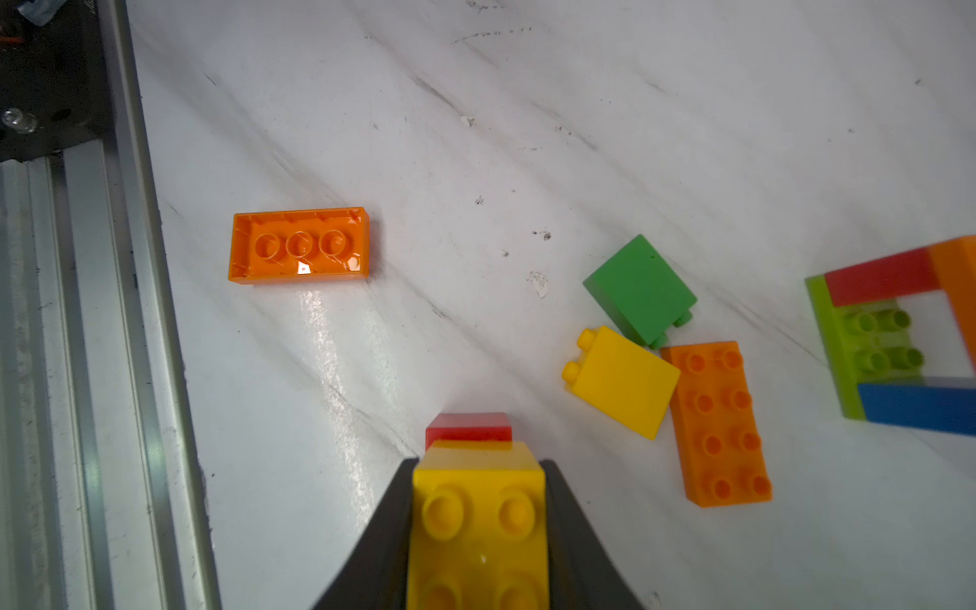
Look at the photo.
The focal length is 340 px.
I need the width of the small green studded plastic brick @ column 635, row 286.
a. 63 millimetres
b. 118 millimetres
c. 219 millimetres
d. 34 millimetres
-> d. 34 millimetres
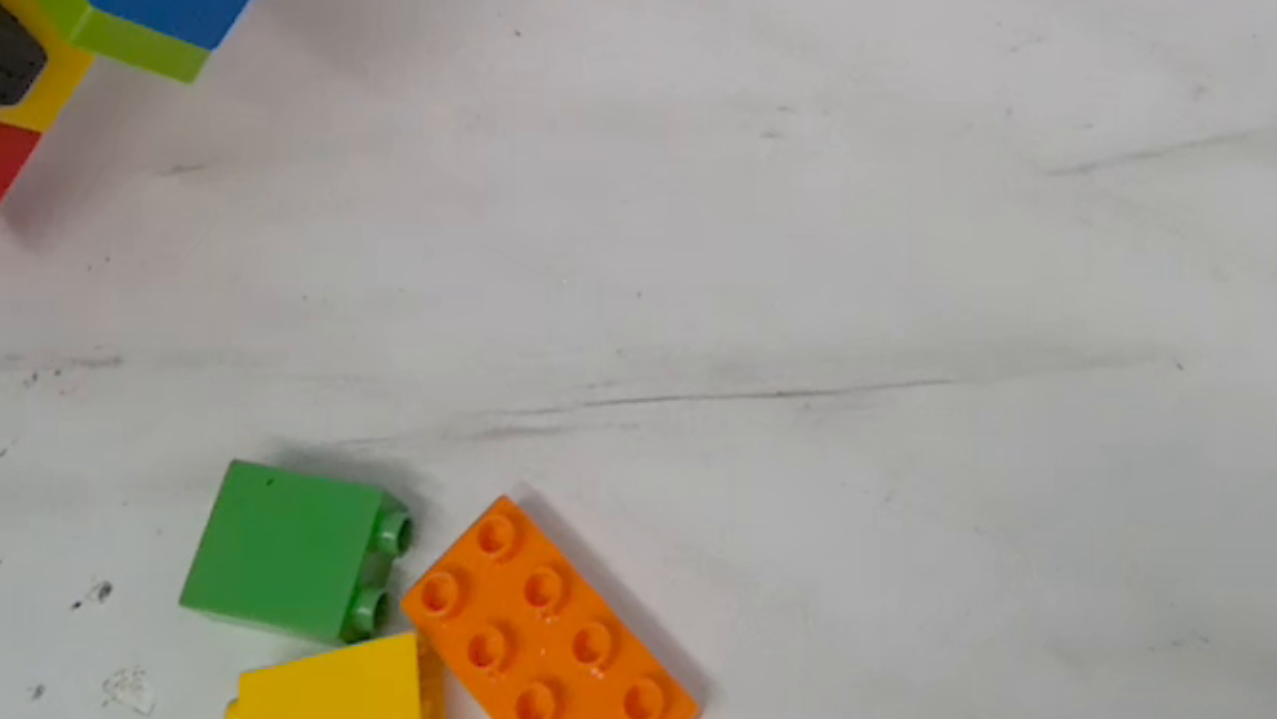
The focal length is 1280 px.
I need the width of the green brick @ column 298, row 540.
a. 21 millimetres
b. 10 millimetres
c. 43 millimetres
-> c. 43 millimetres
